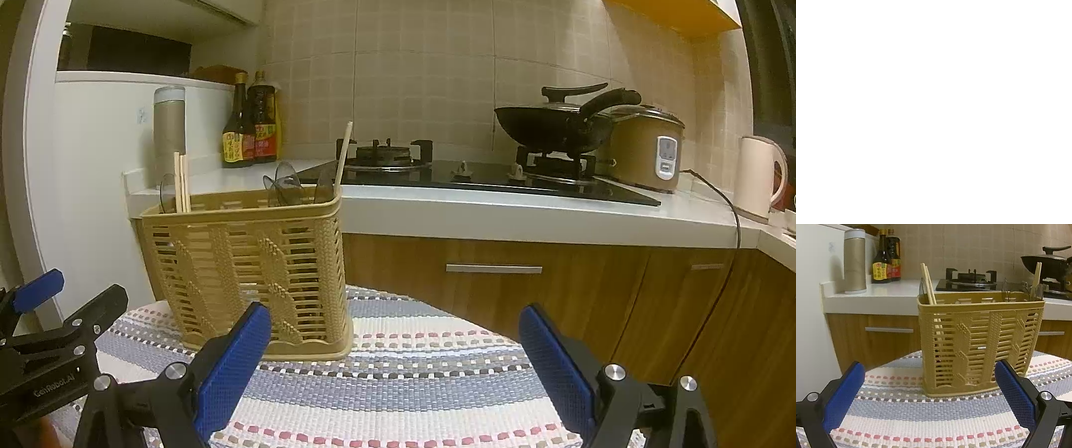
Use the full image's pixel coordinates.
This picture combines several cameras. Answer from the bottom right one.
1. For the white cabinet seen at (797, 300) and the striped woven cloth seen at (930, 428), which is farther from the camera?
The white cabinet sits farther back.
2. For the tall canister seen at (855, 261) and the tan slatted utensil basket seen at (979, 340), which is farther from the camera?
The tall canister sits farther back.
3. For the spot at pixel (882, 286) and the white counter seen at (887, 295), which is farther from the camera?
The spot at pixel (882, 286) sits farther back.
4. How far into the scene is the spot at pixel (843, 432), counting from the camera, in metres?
0.164 m from the camera.
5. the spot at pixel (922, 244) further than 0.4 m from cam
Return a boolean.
true
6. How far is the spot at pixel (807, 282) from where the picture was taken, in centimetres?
It's roughly 32.9 cm from the lens.
